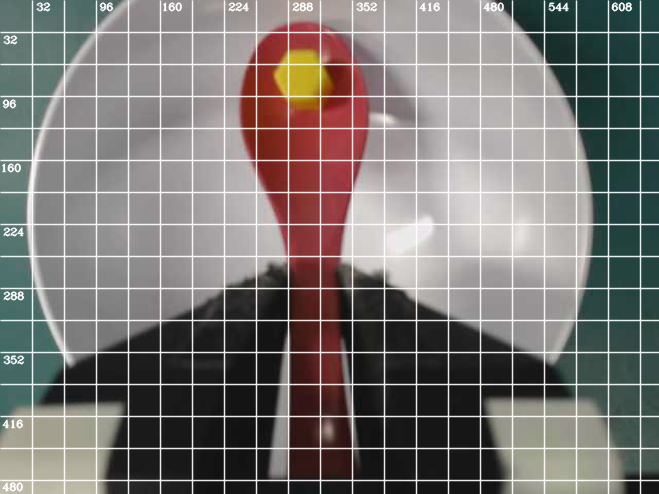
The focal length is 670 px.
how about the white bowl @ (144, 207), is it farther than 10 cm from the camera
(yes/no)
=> Yes.
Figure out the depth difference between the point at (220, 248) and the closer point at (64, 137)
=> 4.8 cm.
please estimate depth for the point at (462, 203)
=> 21.6 cm.
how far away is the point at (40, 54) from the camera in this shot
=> 25.9 cm.
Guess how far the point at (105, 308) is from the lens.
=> 21.8 cm.
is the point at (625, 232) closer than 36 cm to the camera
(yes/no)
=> Yes.
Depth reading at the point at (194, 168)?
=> 23.0 cm.
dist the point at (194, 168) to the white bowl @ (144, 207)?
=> 2.1 cm.
